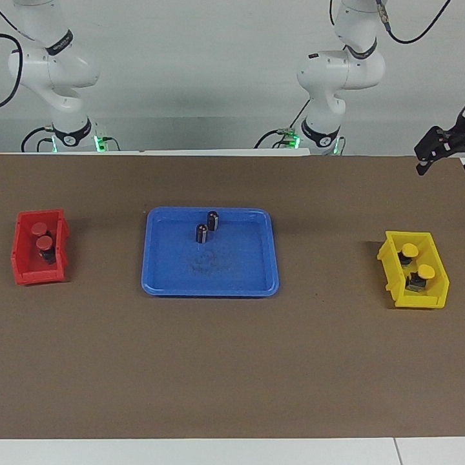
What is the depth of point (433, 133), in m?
0.66
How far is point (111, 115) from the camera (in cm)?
186.1
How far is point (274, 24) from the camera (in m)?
1.55
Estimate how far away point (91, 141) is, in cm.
132.8
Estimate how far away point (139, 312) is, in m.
0.94
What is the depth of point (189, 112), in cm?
186.9
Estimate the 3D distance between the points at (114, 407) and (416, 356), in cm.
66.8
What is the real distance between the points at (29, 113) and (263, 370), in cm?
158.7
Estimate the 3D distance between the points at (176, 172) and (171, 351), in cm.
54.8
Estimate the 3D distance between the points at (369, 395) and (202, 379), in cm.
35.3
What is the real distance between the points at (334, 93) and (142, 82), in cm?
88.9
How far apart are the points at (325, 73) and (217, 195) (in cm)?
45.2
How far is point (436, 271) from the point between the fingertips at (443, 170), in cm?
29.9
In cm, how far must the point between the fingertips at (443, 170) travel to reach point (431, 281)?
33.1
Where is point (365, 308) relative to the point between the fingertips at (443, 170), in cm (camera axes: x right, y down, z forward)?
-5.9, 29.7, 20.6
